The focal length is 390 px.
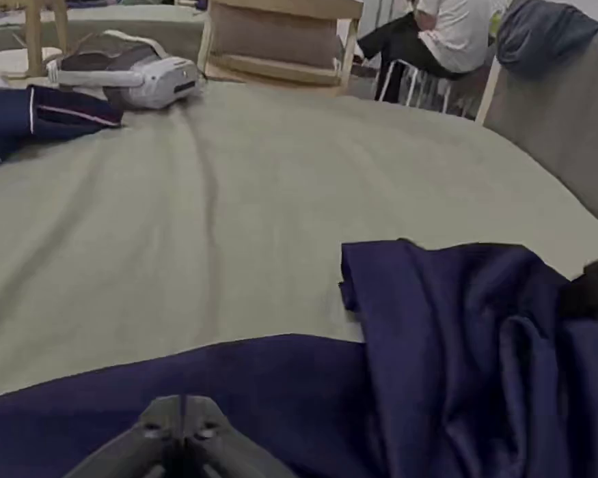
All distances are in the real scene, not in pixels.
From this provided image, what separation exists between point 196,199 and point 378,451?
29.2 cm

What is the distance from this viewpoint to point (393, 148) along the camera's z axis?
655 mm

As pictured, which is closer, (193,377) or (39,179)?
(193,377)

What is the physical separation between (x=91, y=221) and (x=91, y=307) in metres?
0.11

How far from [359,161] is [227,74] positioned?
35.79 inches

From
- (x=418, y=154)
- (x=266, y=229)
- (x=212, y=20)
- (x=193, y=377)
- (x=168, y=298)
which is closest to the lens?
(x=193, y=377)

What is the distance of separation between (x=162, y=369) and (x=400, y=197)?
1.285ft

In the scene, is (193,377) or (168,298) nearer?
(193,377)

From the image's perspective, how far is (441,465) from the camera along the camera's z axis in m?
0.20

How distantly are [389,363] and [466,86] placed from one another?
9.692 ft

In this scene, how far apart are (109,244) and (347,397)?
9.01 inches

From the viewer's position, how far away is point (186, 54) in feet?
5.47

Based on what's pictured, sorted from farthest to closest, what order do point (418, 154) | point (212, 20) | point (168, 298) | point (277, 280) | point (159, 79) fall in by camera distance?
point (212, 20)
point (418, 154)
point (159, 79)
point (277, 280)
point (168, 298)

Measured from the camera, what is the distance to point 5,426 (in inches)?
5.74

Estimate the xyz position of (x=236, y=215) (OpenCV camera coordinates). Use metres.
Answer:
(-0.062, -0.024, 0.386)

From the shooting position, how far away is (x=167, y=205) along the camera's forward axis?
1.222 ft

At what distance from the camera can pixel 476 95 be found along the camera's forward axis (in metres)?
2.73

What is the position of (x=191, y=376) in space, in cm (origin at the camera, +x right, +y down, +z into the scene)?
(-5.5, 7.6, 19.7)

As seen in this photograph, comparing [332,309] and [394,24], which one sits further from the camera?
[394,24]

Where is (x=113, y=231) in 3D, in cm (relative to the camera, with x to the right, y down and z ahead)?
(-16.5, -0.7, 32.0)

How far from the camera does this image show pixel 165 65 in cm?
58.1

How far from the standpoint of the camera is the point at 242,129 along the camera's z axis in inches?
22.93

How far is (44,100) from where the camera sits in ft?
1.45
